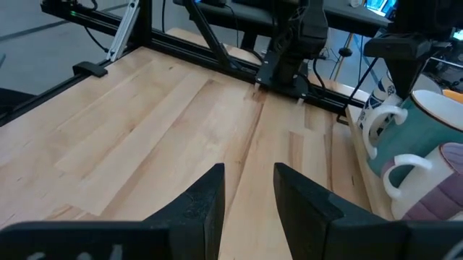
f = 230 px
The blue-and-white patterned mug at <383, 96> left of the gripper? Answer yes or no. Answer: No.
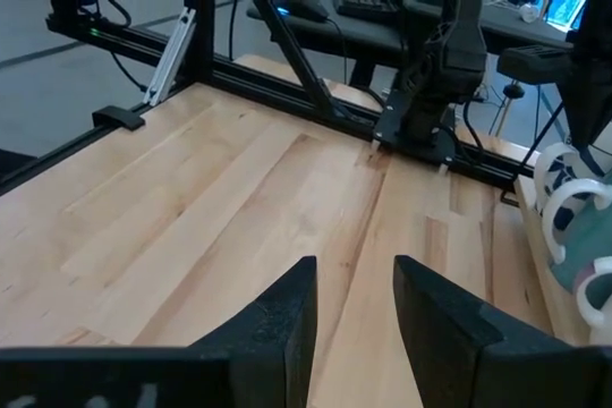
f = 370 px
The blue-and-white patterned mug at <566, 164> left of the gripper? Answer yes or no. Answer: No.
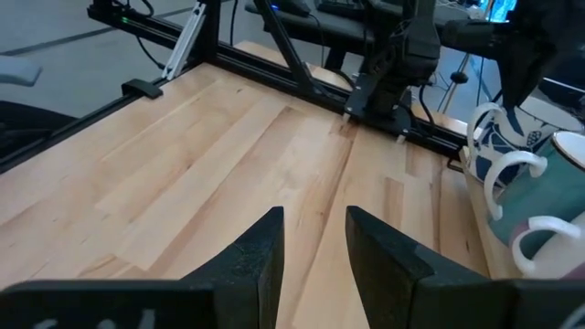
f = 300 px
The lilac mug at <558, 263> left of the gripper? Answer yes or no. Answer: No.
